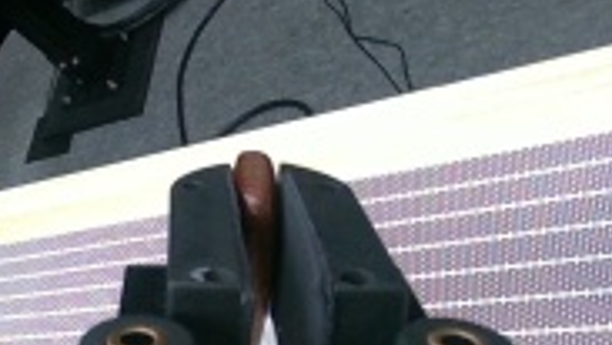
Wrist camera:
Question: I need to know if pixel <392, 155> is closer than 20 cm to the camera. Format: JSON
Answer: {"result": false}

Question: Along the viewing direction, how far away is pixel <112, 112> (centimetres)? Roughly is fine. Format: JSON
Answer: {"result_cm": 146}

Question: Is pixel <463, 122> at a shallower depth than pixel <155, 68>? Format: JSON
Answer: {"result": true}

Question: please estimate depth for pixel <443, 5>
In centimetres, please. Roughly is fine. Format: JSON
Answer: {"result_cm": 125}

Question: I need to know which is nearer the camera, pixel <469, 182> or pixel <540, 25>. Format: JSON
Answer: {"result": "pixel <469, 182>"}

